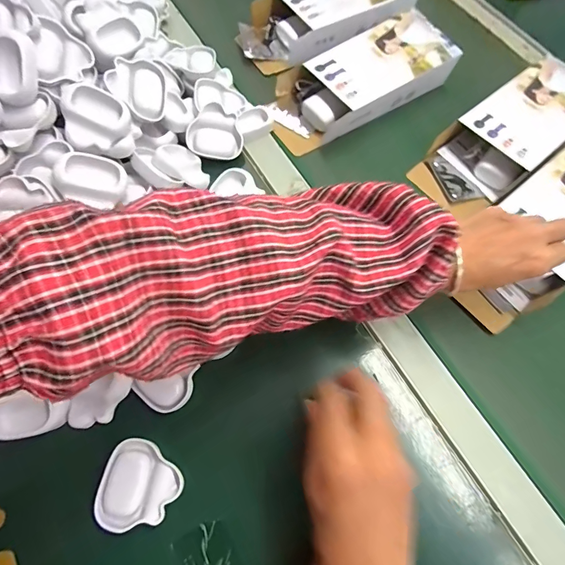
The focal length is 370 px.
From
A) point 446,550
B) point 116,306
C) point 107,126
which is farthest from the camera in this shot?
point 107,126

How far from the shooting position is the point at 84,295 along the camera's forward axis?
15.9 centimetres

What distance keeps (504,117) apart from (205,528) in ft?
1.68

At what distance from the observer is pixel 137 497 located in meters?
0.31

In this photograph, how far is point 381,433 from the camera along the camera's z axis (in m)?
0.24

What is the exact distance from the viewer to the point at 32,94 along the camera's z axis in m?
0.35

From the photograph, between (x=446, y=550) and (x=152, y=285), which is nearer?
(x=152, y=285)

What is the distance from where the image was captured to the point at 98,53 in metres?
0.38

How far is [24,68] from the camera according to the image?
1.123 feet

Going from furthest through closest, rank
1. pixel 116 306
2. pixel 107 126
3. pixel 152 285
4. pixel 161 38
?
pixel 161 38, pixel 107 126, pixel 152 285, pixel 116 306

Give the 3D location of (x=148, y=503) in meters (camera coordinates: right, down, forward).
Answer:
(-0.107, 0.175, 0.306)

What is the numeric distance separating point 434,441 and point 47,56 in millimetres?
511

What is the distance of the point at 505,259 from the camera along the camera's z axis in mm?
284

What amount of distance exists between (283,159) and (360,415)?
347 millimetres

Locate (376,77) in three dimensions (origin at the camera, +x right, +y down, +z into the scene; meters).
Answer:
(0.114, -0.247, 0.439)

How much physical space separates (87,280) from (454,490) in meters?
0.33

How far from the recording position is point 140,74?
39.3 cm

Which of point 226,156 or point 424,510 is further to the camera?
point 226,156

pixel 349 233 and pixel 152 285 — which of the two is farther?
pixel 349 233

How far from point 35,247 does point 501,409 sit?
46.8 centimetres

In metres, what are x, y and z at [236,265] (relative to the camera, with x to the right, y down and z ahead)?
(-0.027, -0.010, 0.221)

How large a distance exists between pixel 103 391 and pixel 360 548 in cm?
22.9

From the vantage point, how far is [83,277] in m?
0.16
